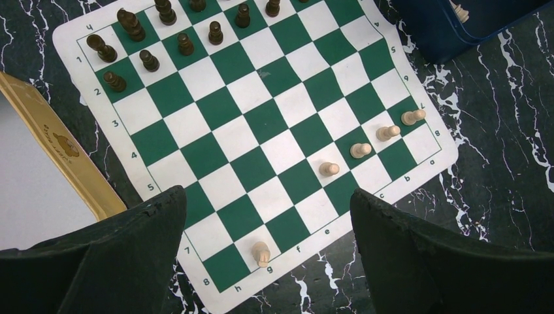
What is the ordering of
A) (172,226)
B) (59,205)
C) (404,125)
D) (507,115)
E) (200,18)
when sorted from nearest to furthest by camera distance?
(172,226), (59,205), (200,18), (404,125), (507,115)

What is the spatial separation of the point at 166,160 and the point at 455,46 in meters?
0.325

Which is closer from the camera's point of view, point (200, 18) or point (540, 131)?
point (200, 18)

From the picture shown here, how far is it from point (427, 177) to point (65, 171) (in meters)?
0.361

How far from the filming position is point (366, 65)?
32.4cm

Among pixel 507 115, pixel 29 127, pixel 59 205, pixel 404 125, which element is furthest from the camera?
pixel 507 115

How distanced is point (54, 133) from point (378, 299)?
11.29 inches

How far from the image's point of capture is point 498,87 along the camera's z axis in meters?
0.347

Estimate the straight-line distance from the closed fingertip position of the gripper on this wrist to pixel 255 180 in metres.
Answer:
0.150

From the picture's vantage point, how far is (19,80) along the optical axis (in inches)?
10.85

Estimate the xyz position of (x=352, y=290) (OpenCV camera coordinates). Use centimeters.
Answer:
(8.8, 14.2, 30.7)

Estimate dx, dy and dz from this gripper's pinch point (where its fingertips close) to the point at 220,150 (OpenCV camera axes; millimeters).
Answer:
(-51, -27, 146)

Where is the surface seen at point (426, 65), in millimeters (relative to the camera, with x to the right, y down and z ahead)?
(185, -113, 336)

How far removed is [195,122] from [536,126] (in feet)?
1.370

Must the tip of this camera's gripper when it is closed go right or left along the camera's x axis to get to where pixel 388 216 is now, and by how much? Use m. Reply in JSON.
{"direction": "right", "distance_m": 0.044}

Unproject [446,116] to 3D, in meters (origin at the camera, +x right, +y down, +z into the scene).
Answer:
(0.209, -0.051, 0.335)

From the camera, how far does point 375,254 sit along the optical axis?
0.112 m

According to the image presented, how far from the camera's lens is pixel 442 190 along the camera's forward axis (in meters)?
0.328

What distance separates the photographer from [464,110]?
33.9 centimetres

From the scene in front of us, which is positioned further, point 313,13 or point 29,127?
point 313,13

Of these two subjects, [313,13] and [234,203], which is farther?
[313,13]

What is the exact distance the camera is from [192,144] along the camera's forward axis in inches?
11.51

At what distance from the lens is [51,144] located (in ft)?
0.765

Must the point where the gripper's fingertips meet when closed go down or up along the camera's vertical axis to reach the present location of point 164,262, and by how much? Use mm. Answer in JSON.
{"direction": "down", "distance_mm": 25}

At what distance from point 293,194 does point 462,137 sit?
8.58 inches

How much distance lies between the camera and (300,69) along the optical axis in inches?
12.31

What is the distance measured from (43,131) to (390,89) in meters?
0.346
